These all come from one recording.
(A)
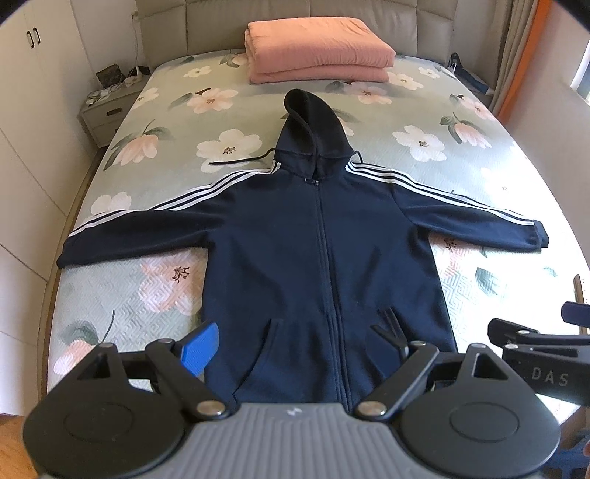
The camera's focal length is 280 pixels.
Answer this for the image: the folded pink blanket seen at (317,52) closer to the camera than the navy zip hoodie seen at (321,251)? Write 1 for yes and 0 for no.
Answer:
0
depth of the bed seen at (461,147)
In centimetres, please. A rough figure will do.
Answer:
It's 80 cm away.
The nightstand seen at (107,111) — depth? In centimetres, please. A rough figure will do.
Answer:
About 120 cm from the camera.
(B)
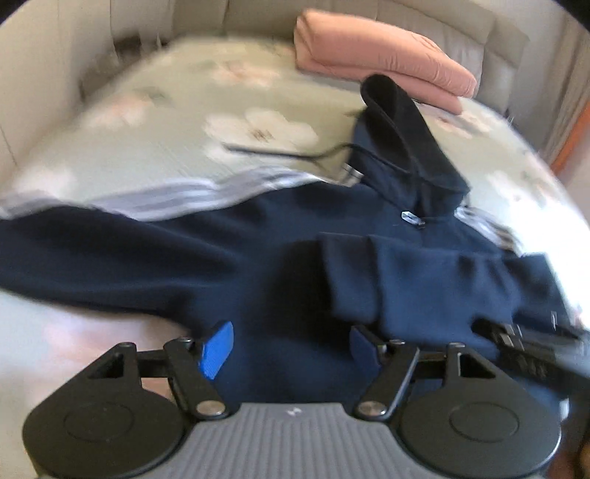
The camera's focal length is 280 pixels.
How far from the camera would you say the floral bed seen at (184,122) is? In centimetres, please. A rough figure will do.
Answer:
It's about 41 cm away.
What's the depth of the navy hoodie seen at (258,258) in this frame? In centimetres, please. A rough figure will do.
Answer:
Roughly 26 cm from the viewpoint.
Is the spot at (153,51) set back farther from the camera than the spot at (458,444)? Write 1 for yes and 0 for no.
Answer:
1
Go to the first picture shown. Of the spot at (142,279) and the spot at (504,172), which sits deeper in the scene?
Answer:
I'd go with the spot at (504,172).
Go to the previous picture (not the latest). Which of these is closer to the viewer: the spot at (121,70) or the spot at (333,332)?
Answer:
It's the spot at (333,332).
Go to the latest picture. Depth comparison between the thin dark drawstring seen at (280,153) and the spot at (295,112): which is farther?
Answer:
The spot at (295,112), by depth.
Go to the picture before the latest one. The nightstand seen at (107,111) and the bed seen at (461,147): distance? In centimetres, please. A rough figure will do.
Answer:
Close to 185 cm.
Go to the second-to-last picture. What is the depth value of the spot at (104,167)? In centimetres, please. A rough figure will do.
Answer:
Its depth is about 71 cm.
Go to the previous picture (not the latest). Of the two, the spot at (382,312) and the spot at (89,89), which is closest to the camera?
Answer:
The spot at (382,312) is nearer the lens.
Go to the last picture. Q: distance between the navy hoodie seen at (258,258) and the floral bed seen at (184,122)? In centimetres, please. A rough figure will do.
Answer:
It's about 32 cm.
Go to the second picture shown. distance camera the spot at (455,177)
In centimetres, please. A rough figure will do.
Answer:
38 cm from the camera.
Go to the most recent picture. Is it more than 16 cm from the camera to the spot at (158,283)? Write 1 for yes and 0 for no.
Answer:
1
